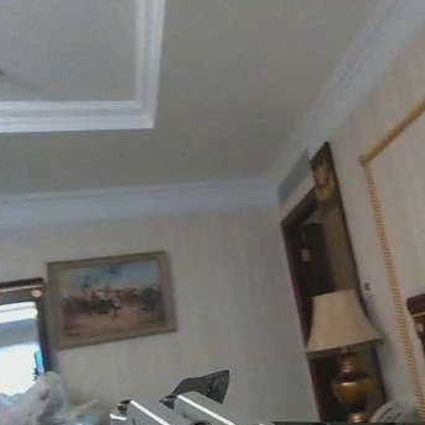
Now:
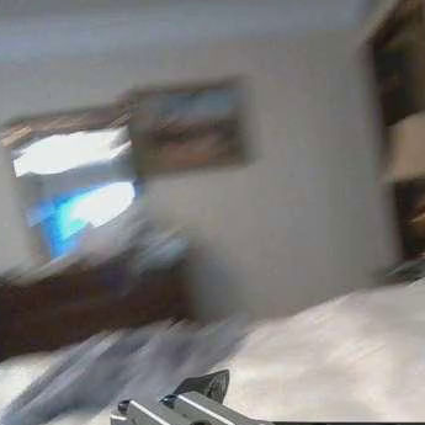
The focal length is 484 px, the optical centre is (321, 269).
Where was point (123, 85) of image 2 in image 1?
[44, 259]
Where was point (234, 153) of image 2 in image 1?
[156, 323]
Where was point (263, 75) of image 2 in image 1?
[186, 249]
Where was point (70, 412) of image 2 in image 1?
out of view
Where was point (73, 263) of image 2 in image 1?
out of view
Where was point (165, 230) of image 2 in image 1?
[76, 408]
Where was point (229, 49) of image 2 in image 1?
[154, 226]
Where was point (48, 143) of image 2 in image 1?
out of view
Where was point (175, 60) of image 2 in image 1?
[100, 236]
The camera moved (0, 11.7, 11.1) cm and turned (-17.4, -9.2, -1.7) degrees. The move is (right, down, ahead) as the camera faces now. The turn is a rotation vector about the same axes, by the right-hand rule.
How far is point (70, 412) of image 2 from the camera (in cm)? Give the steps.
Match in image 1: out of view, so can't triangulate
Depth by eye ≈ 103.3 cm
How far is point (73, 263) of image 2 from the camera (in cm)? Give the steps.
Match in image 1: out of view, so can't triangulate
Depth by eye ≈ 297.3 cm
